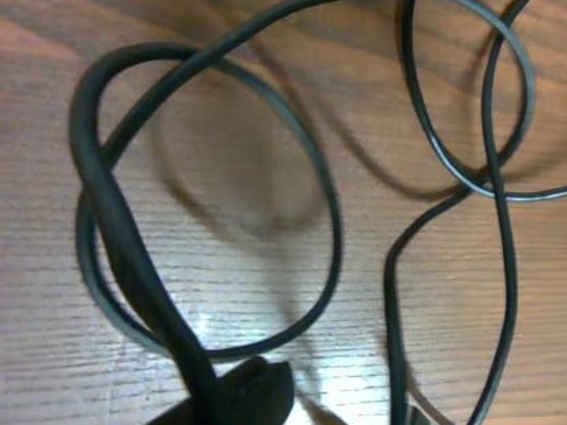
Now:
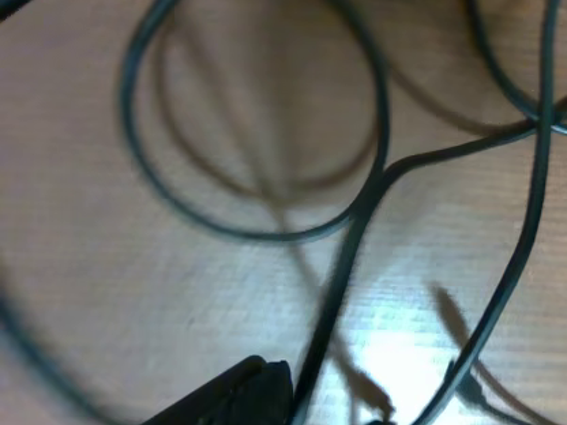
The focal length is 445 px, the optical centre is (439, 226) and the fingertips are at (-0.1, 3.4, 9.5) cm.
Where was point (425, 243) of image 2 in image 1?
[373, 298]
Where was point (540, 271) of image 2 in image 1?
[470, 312]
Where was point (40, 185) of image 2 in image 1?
out of view
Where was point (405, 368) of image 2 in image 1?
[361, 408]
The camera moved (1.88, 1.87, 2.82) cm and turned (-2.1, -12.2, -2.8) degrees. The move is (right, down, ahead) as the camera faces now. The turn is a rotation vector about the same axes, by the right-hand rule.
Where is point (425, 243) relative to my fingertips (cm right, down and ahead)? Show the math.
In image 1: (373, 298)
Lens distortion: small
Without the rotation = (373, 298) rotated by (2.1, 12.2, 2.8) degrees = (465, 280)
Parallax in x = 465 - 425 = 40 px
Pixels from centre = 465 - 439 = 26 px
Depth = (focal length * move right - pixels from centre * move ahead) / parallax = (445 * 1.88 - 26 * 2.82) / 40 = (836.6 - 73.32) / 40 = 763.28 / 40 = 19.1 cm
Right of the camera = (x - centre x) * depth / focal length = (425 - 439) * 19.1 / 445 = -0.6 cm
Down from the camera = (y - centre y) * depth / focal length = (243 - 226) * 19.1 / 445 = 0.7 cm
Offset = (right, down, depth) - fingertips = (-0.6, 0.7, 19.1) - (-0.1, 3.4, 9.5) = (-0.5, -2.7, 9.6) cm
Between the fingers? no
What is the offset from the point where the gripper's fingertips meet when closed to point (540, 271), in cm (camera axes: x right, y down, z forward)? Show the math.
In image 1: (470, 312)
Lens distortion: small
Without the rotation = (470, 312) rotated by (2.1, 12.2, 2.8) degrees = (564, 302)
Parallax in y = 302 - 271 = 31 px
Pixels from centre = 302 - 226 = 76 px
Depth = (focal length * move down - pixels from centre * move ahead) / parallax = (445 * 1.87 - 76 * 2.82) / 31 = (832.15 - 214.32) / 31 = 617.83 / 31 = 19.9 cm
Right of the camera = (x - centre x) * depth / focal length = (540 - 439) * 19.9 / 445 = 4.5 cm
Down from the camera = (y - centre y) * depth / focal length = (271 - 226) * 19.9 / 445 = 2.0 cm
Offset = (right, down, depth) - fingertips = (4.5, 2.0, 19.9) - (-0.1, 3.4, 9.5) = (4.6, -1.4, 10.4) cm
Between the fingers? no
